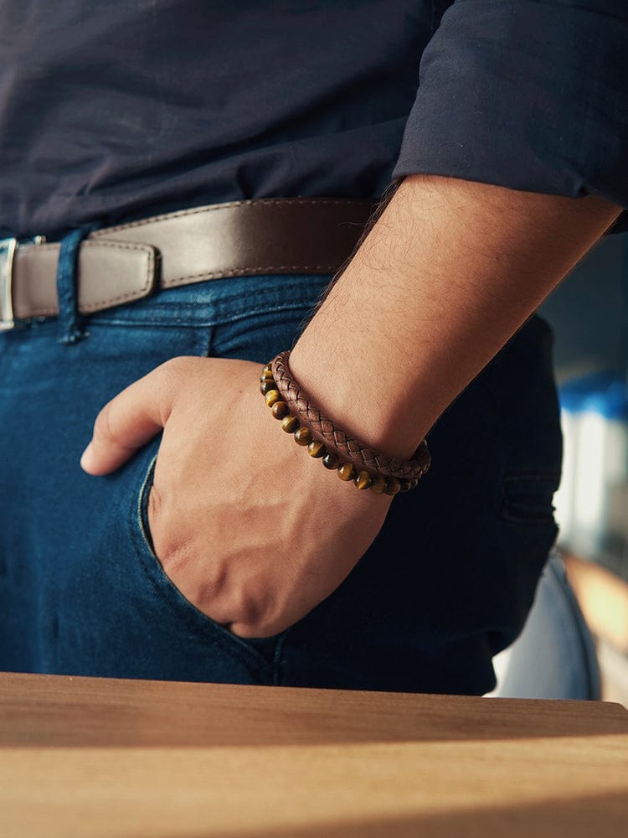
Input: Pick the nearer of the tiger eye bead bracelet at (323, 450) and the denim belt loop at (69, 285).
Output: Should be the tiger eye bead bracelet.
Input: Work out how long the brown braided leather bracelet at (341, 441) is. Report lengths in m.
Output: Approximately 0.08 m.
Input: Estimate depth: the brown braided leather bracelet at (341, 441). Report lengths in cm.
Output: Somewhere near 54 cm.
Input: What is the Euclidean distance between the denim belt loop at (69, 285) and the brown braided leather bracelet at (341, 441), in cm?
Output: roughly 18 cm
